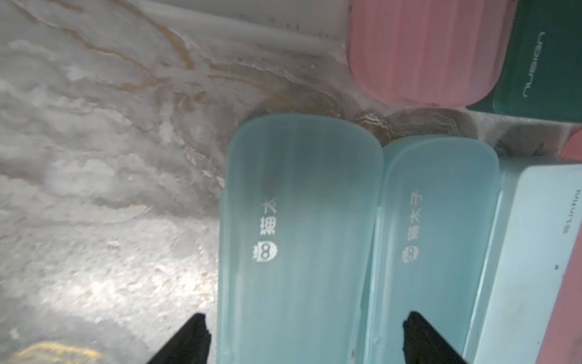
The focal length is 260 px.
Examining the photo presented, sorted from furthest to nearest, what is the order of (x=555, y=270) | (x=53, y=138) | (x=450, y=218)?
(x=555, y=270)
(x=450, y=218)
(x=53, y=138)

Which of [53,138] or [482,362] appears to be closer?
[53,138]

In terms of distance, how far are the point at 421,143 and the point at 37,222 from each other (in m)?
0.17

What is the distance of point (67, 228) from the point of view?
0.383 ft

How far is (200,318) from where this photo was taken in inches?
3.58

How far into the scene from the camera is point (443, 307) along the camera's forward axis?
0.16 m

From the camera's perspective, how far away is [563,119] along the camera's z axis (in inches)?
5.39

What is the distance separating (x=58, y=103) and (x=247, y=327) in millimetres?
116

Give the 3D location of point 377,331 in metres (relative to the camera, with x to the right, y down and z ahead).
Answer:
(0.052, 0.083, 0.153)

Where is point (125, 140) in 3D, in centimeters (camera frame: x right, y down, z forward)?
(-6.8, -1.6, 11.3)

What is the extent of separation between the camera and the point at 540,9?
0.388 feet

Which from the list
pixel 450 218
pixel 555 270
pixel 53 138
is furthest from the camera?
pixel 555 270

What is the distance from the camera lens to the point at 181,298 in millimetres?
136

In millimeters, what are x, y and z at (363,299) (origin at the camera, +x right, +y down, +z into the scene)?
(42, 63, 149)

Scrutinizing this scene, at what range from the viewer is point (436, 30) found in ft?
0.39

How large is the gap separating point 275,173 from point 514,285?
0.558 ft

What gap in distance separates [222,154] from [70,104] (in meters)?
0.06

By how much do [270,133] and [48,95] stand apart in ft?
0.27

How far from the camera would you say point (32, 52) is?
0.10 meters

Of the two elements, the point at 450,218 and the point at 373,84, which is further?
the point at 450,218

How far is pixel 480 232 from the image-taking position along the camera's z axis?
0.485 ft

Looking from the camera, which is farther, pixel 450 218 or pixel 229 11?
pixel 450 218
